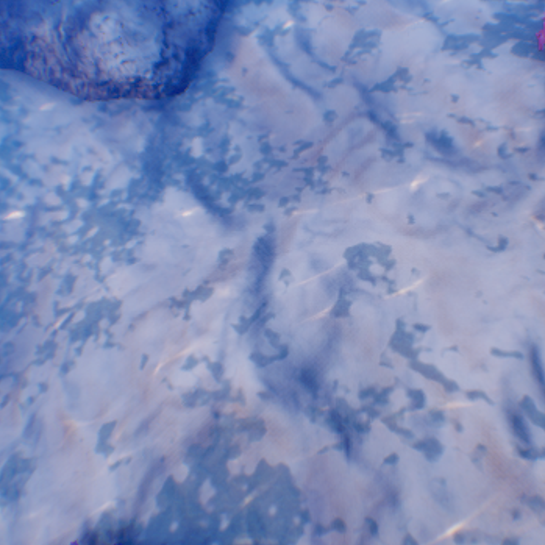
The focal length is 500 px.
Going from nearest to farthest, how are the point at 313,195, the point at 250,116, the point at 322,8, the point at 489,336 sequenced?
the point at 489,336 < the point at 313,195 < the point at 250,116 < the point at 322,8

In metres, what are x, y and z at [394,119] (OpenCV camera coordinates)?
(1.20, -1.50, 4.69)

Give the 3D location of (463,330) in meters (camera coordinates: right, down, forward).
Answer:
(1.32, 0.40, 3.29)

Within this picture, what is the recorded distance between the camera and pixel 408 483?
295cm

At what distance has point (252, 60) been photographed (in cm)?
593

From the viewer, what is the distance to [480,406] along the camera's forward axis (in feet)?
9.80

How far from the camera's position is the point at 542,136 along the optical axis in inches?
153

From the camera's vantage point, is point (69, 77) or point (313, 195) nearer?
point (313, 195)

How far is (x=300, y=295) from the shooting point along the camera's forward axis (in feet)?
13.2

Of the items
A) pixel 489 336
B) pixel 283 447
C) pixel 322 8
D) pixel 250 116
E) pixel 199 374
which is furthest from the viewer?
pixel 322 8

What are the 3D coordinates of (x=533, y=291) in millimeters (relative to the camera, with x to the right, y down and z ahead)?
(1804, 129, 3215)

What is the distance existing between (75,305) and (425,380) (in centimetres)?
338

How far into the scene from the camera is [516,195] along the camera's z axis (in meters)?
3.67

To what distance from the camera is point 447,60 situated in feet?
15.9

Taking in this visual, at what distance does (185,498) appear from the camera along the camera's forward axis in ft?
11.6

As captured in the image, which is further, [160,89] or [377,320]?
[160,89]

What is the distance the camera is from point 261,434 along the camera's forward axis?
11.6 feet

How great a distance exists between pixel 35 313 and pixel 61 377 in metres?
0.92

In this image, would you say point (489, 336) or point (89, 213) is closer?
point (489, 336)

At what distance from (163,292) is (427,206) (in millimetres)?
2439

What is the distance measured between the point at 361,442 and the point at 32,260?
13.4 ft

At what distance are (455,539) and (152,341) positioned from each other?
278 centimetres

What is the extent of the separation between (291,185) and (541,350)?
269 centimetres
